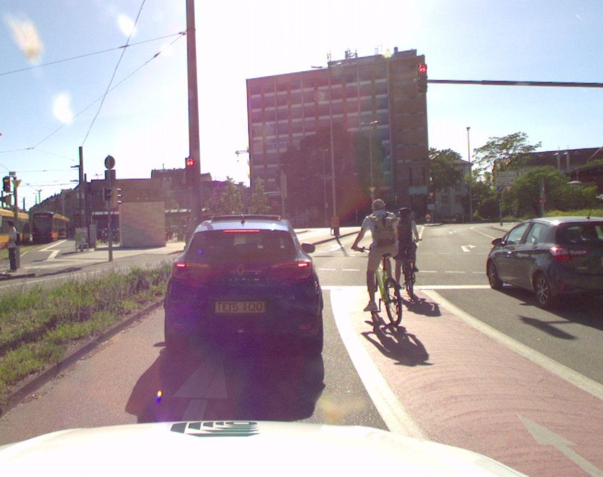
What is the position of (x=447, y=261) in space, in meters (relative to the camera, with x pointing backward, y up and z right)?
(-18.23, -0.72, 4.42)

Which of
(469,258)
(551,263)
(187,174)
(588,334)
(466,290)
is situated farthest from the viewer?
(469,258)

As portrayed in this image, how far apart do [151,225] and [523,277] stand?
25.5 meters

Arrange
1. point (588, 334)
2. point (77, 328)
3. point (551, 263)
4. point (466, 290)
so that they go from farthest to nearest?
point (466, 290)
point (551, 263)
point (588, 334)
point (77, 328)

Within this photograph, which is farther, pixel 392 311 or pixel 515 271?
pixel 515 271

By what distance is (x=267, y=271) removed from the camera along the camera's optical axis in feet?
18.6

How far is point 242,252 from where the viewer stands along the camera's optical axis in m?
5.63

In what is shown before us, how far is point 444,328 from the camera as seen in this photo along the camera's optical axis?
25.4 ft

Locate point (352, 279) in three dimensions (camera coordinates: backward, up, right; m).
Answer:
(-13.59, -0.98, 1.09)

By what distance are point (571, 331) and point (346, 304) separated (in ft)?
11.0

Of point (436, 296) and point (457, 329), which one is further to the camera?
point (436, 296)

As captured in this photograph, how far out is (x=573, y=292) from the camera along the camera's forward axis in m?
9.26

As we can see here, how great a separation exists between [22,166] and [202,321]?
1654cm

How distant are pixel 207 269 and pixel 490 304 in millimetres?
6079

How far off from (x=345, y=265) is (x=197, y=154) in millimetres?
5870

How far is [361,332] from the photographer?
7321 millimetres

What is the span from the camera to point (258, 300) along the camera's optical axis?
589cm

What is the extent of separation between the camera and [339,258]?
19.8 meters

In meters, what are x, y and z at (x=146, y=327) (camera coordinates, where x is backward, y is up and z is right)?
(-7.35, -1.26, -2.27)

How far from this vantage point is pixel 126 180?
2642 inches

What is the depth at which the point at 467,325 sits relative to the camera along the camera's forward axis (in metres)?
8.00

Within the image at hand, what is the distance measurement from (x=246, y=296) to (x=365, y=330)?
240cm

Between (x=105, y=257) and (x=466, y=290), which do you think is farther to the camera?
(x=105, y=257)
